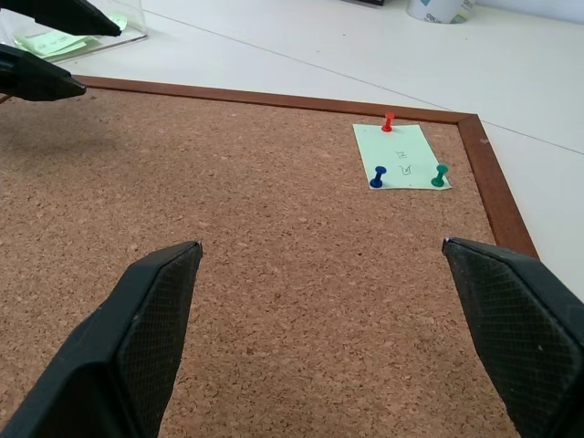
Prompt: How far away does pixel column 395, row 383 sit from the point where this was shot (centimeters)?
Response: 12.9 cm

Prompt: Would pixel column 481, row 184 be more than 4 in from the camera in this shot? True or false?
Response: true

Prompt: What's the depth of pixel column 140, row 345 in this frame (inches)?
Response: 2.5 in

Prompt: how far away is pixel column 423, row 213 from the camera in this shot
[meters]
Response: 0.196 m

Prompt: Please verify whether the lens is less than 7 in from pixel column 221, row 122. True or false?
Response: false

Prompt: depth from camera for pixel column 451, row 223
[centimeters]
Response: 19.1 cm

